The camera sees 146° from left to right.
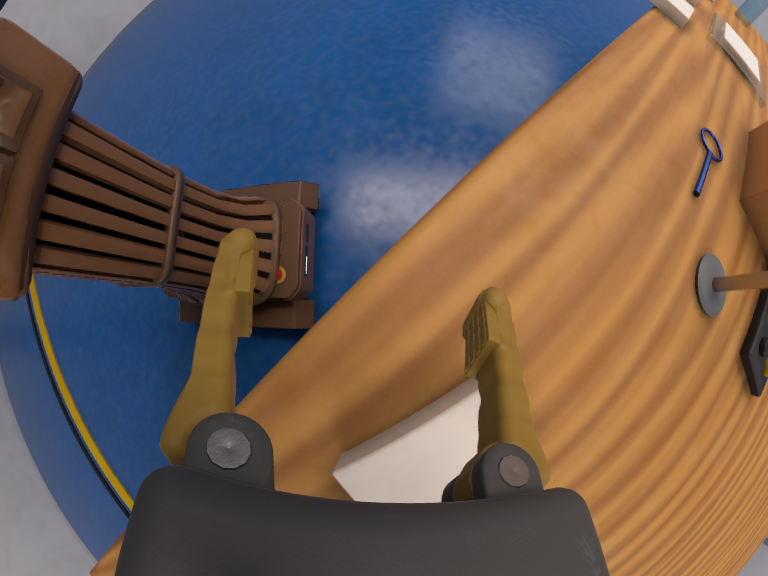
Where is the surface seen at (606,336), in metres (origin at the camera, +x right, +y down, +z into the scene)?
(0.190, 0.041, 0.207)

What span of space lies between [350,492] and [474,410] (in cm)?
10.9

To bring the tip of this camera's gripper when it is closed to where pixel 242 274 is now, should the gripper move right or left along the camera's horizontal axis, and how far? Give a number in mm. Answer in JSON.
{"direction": "left", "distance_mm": 42}

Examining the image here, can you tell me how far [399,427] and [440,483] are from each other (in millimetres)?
53

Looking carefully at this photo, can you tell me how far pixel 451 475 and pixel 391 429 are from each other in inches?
2.28

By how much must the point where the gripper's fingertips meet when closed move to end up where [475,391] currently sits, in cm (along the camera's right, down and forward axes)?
(6.7, 7.0, 4.9)

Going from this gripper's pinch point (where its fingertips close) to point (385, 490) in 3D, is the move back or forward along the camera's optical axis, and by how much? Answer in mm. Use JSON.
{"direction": "forward", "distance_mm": 48}

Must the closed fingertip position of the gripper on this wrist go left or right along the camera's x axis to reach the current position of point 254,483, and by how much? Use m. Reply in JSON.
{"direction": "left", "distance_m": 0.017}

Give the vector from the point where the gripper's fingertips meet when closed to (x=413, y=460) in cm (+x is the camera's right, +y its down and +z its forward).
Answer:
(2.7, 12.0, 4.8)

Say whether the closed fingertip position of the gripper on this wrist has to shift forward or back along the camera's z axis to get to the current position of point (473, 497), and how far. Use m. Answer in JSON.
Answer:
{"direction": "back", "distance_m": 0.079}

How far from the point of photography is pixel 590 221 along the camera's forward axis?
0.703 feet

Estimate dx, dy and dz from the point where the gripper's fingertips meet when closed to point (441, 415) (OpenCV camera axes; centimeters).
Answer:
(4.5, 8.6, 4.9)

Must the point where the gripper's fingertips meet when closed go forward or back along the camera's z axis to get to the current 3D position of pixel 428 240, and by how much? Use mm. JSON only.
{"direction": "forward", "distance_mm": 91}

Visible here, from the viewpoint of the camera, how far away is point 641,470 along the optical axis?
0.191m

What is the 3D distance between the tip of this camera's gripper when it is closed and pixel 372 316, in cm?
9.5

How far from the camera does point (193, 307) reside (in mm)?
895

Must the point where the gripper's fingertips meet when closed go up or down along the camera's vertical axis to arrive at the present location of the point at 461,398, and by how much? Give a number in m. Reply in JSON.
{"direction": "down", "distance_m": 0.076}

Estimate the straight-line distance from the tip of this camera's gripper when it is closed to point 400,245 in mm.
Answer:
103

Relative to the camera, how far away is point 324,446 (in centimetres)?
22.5

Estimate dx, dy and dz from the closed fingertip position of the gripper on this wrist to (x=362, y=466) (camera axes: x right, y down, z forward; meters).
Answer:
(-0.009, 0.127, 0.051)
